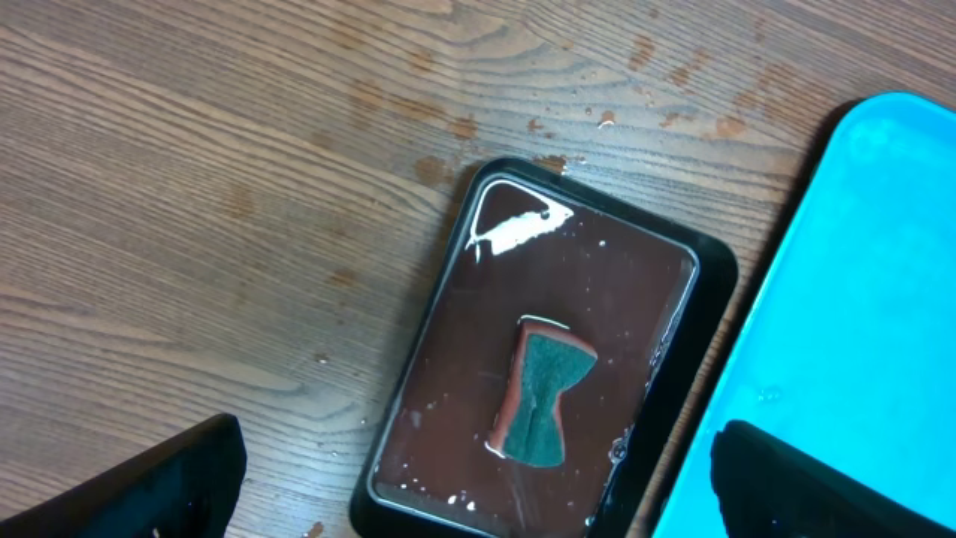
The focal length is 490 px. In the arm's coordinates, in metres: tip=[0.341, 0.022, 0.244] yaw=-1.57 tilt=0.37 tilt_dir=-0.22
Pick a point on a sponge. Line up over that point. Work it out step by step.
Sponge: pixel (556, 357)
Going straight down, the gripper lands at: (447, 284)
Gap right in the image ≈ 0.073 m
Gap up in the image ≈ -0.046 m
Image right, in the arm's axes = (cos(yaw), sin(yaw)) = (cos(-1.57), sin(-1.57)) = (0.001, -1.000)
Image up, in the arm's axes = (-sin(yaw), cos(yaw)) = (1.000, 0.001)
Move = gap right × image right + gap up × image up = 0.073 × (0.001, -1.000) + (-0.046) × (1.000, 0.001) = (-0.046, -0.073) m
Goal = tip + move = (0.341, 0.022) + (-0.046, -0.073) = (0.295, -0.051) m
Length of the move = √((-0.046)² + (-0.073)²) = 0.086 m
Lined up already (within 0.02 m)? 0.086 ≥ 0.02, so no
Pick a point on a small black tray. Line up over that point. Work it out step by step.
Small black tray: pixel (646, 443)
Going straight down, the gripper lands at: (447, 284)
Gap right in the image ≈ 0.144 m
Gap up in the image ≈ -0.114 m
Image right, in the arm's axes = (cos(yaw), sin(yaw)) = (cos(-1.57), sin(-1.57)) = (0.001, -1.000)
Image up, in the arm's axes = (-sin(yaw), cos(yaw)) = (1.000, 0.001)
Move = gap right × image right + gap up × image up = 0.144 × (0.001, -1.000) + (-0.114) × (1.000, 0.001) = (-0.114, -0.144) m
Goal = tip + move = (0.341, 0.022) + (-0.114, -0.144) = (0.227, -0.122) m
Length of the move = √((-0.114)² + (-0.144)²) = 0.184 m
Lined up already (within 0.02 m)? 0.184 ≥ 0.02, so no
